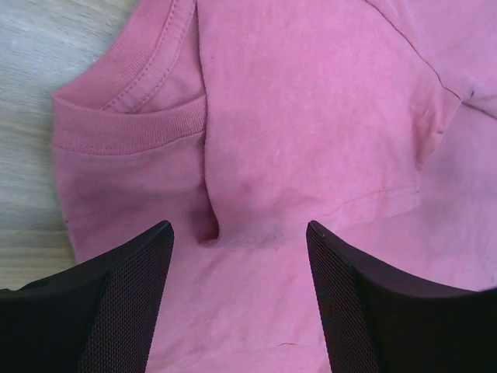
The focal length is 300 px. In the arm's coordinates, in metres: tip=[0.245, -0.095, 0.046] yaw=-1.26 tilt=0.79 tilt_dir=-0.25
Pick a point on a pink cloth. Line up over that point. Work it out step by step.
Pink cloth: pixel (238, 122)
Going straight down, the gripper lands at: (212, 205)
Error right in the image ≈ 0.017 m
Error up in the image ≈ 0.047 m
Image right, in the arm's axes = (cos(yaw), sin(yaw)) = (cos(-1.26), sin(-1.26)) = (0.306, -0.952)
Image up, in the arm's axes = (-sin(yaw), cos(yaw)) = (0.952, 0.306)
Move = error right * image right + error up * image up = 0.017 * (0.306, -0.952) + 0.047 * (0.952, 0.306) = (0.050, -0.002) m
Goal = tip + move = (0.245, -0.095) + (0.050, -0.002) = (0.295, -0.097) m
Length of the move = sqrt(0.050^2 + (-0.002)^2) = 0.050 m
Lined up before the move (within 0.02 m)? 0.050 >= 0.02, so no
